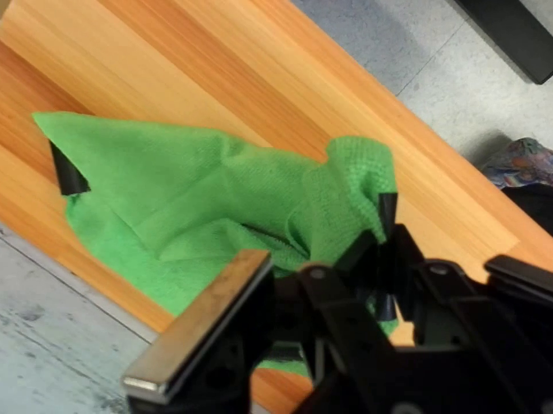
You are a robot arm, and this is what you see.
In this photo, of the spot at (286, 309) and the spot at (10, 93), the more distant one is the spot at (10, 93).
The straight-line distance between the spot at (398, 167) and the spot at (275, 118) is 9.0 cm.
The depth of the spot at (275, 118) is 28.2 cm.
Of the spot at (543, 221) and the spot at (109, 78), the one in front from the camera's view is the spot at (109, 78).
